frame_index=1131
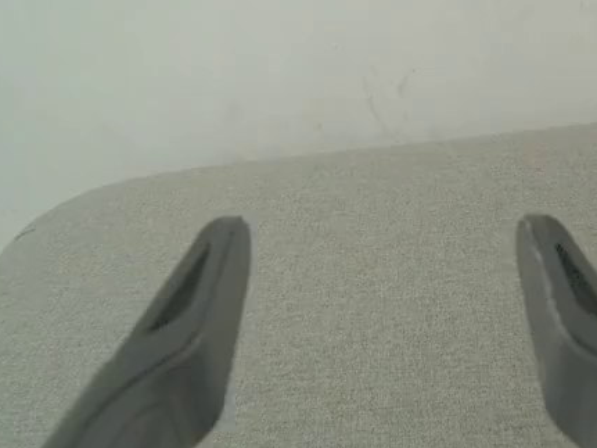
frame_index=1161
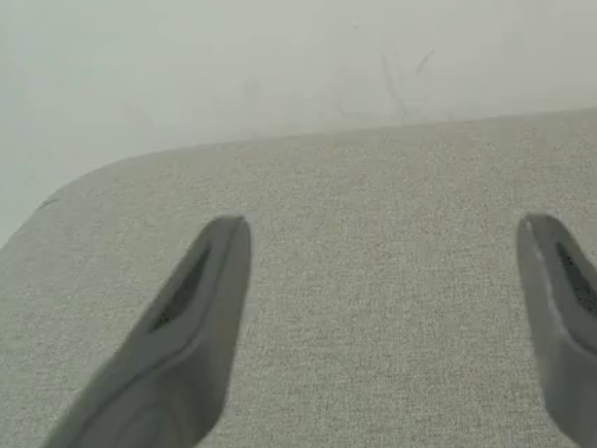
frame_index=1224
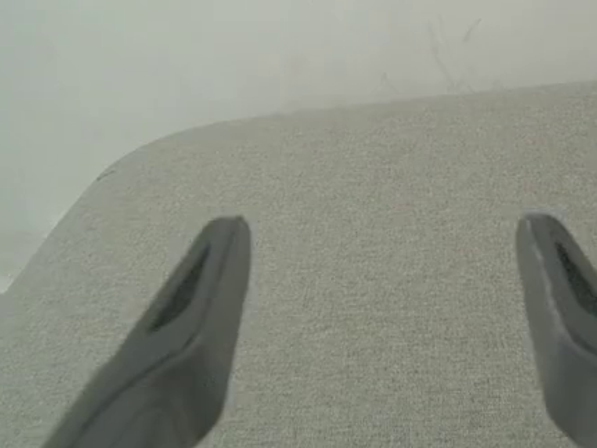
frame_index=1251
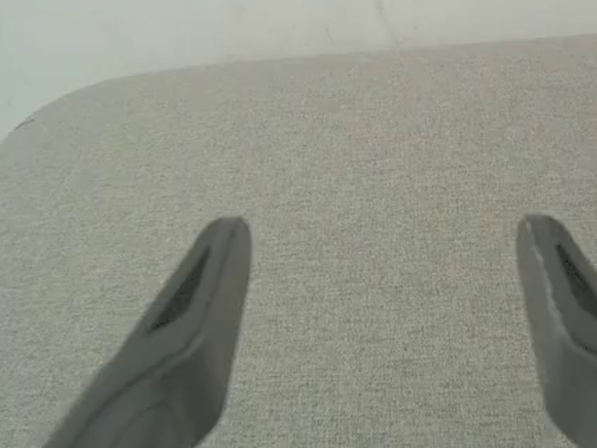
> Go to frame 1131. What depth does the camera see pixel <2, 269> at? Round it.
55 centimetres.
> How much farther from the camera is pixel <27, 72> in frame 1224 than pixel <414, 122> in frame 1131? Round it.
11 centimetres.
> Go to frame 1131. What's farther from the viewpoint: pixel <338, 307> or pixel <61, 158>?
Pixel <61, 158>.
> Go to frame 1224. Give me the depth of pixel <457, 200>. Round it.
39 centimetres.
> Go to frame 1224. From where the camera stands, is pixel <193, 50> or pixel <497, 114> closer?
Pixel <497, 114>.
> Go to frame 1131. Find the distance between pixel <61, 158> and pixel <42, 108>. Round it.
6 centimetres.
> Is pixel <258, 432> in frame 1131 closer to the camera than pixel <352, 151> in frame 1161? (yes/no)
Yes.
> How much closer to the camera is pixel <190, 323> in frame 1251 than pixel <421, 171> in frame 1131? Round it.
39 centimetres.
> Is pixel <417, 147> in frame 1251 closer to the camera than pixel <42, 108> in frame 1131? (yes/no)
Yes.
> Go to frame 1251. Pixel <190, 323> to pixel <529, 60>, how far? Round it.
42 centimetres.
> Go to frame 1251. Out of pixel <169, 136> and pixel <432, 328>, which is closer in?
Pixel <432, 328>.
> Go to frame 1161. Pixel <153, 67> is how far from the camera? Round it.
71 centimetres.
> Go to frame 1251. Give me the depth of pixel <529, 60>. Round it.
45 centimetres.
